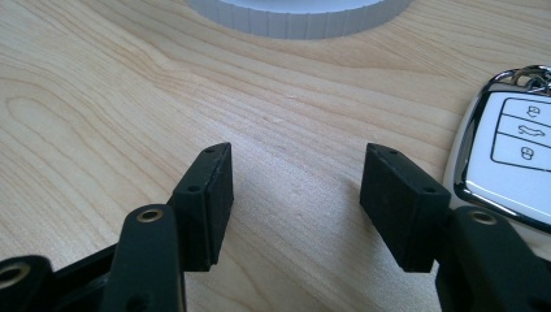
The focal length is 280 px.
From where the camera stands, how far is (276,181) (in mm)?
113

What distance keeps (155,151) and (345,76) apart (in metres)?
0.10

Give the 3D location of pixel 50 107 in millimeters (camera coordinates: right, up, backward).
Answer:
(-105, 23, -131)

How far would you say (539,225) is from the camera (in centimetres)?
8.9

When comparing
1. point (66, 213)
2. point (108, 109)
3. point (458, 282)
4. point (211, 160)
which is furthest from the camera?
point (108, 109)

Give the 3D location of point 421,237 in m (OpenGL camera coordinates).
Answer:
(0.037, -0.020, -0.070)

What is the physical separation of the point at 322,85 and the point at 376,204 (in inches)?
2.83

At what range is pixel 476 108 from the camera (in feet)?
0.38

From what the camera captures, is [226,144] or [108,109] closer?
[226,144]

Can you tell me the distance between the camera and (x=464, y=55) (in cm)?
14.9

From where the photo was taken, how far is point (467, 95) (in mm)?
135

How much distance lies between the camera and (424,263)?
7.3cm

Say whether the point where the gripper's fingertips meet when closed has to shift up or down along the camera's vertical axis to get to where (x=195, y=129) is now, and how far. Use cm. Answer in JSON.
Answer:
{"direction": "up", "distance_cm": 1.8}

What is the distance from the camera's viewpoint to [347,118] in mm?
128

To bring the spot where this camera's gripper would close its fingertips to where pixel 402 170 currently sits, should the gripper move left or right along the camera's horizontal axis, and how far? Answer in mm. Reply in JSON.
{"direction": "right", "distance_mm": 26}

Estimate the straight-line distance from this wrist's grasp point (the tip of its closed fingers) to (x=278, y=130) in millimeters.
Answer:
22

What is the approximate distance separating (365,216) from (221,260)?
0.180 feet

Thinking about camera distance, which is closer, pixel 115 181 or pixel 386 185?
pixel 386 185

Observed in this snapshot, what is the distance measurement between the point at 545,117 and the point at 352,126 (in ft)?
0.23

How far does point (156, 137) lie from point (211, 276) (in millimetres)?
63

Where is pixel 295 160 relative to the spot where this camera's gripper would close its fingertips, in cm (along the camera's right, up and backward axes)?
(0.0, 0.5, -0.5)

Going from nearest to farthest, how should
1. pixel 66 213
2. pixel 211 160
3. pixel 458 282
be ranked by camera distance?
pixel 458 282 → pixel 211 160 → pixel 66 213

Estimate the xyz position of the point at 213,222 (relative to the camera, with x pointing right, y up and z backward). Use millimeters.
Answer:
(-15, -17, -71)

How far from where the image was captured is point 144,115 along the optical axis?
0.13 metres

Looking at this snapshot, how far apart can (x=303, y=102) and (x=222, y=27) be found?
2.70 inches

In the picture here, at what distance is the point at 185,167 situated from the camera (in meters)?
0.12
